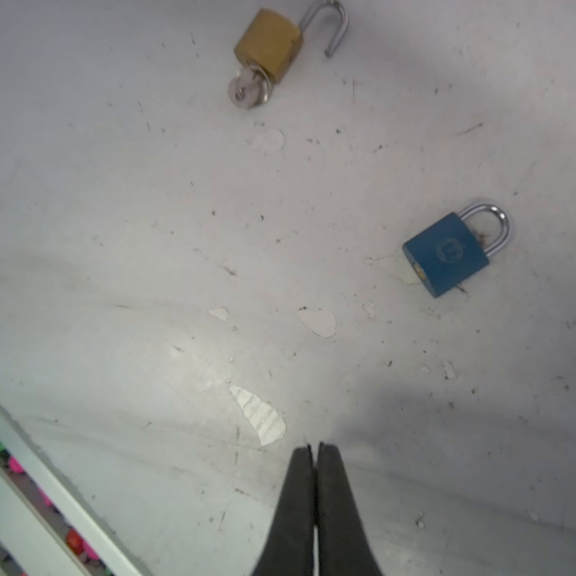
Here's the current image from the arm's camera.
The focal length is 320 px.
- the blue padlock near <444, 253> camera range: 128 mm
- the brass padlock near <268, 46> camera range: 150 mm
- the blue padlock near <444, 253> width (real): 24 mm
